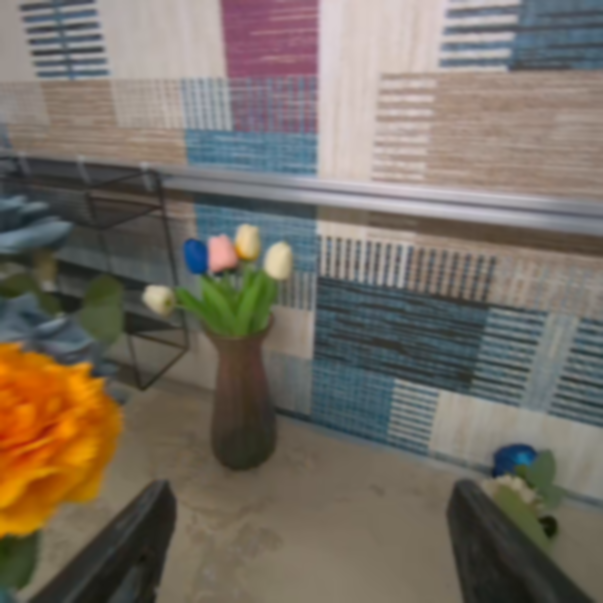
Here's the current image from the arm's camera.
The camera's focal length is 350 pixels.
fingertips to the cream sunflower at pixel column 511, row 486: 17.3 in
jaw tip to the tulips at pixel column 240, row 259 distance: 15.5 in
